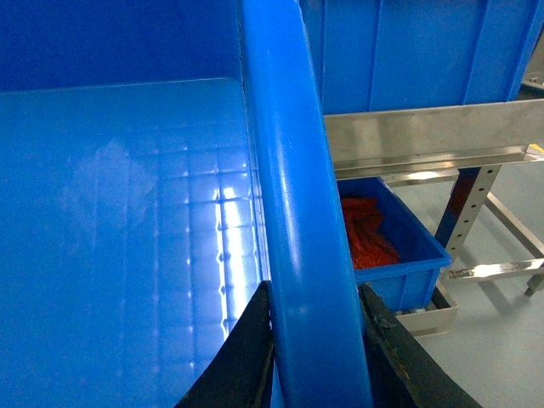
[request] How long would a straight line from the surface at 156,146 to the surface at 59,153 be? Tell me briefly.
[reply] Around 7.1 centimetres.
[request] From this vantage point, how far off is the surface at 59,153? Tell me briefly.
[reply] Maybe 25.1 centimetres.
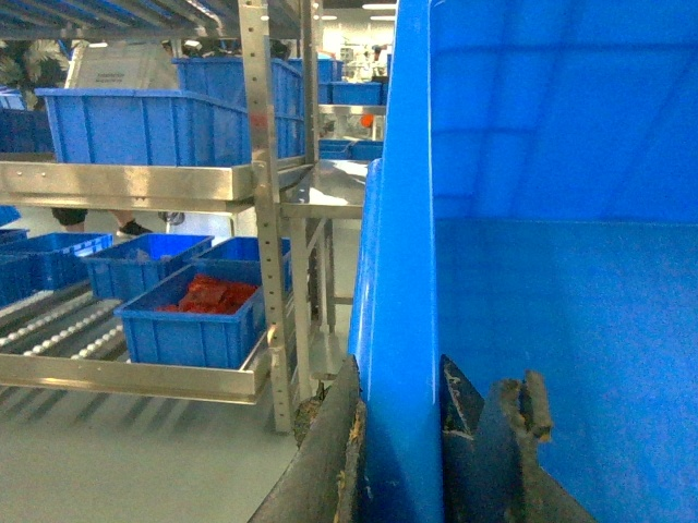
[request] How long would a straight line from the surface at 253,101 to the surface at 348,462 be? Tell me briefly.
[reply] Around 105.2 centimetres.
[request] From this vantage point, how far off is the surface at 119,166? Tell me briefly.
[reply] Maybe 95.9 centimetres.
